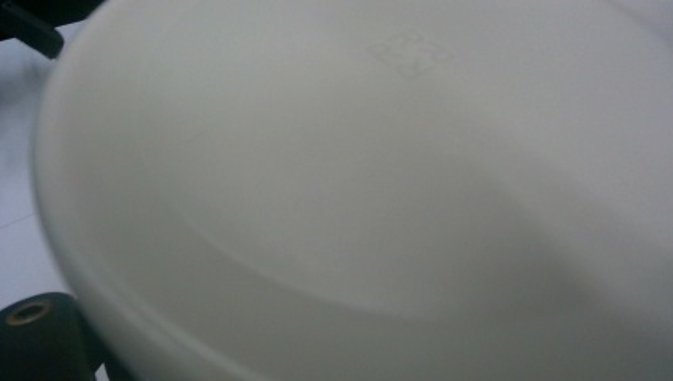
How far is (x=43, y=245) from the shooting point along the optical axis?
20.5 centimetres

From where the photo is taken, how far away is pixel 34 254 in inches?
7.90

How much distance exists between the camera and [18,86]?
29.6 centimetres

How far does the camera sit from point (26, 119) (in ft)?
0.896
